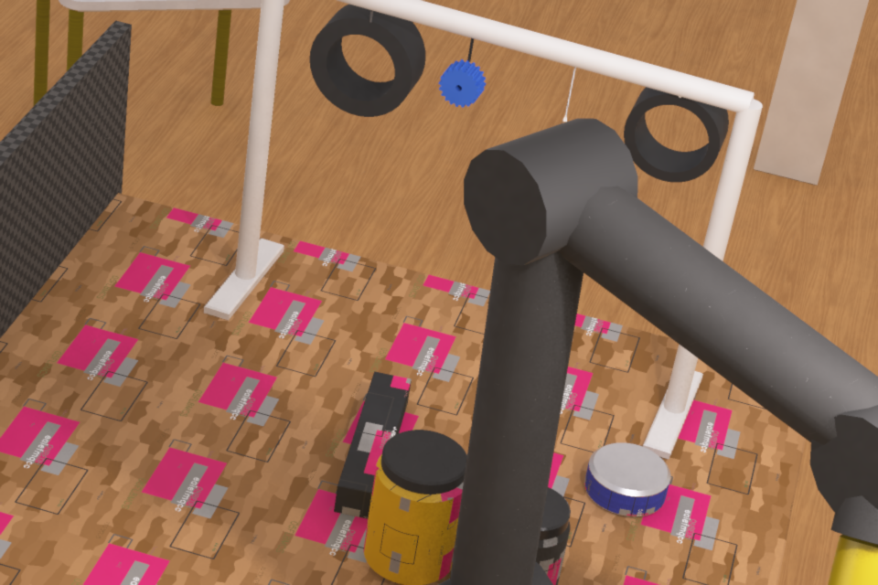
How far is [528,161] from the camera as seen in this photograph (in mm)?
1507

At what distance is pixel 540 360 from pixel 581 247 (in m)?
0.117

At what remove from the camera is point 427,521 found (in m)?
1.915

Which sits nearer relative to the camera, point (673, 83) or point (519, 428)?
point (519, 428)

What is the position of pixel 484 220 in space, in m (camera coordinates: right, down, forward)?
(0.034, -0.054, 1.556)

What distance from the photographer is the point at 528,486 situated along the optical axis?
5.496 ft

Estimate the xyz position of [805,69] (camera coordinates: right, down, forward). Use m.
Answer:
(0.777, -0.475, 4.370)

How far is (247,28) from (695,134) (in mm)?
1058

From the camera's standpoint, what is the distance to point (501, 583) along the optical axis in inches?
67.91

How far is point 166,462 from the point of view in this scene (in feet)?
6.788

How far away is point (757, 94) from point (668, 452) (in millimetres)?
2774

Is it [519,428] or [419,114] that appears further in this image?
[419,114]

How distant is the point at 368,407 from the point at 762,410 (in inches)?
17.99

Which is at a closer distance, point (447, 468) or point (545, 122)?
point (447, 468)

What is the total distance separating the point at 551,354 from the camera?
160.7cm

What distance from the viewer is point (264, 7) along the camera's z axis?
2146 millimetres

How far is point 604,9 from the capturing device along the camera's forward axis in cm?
509.8
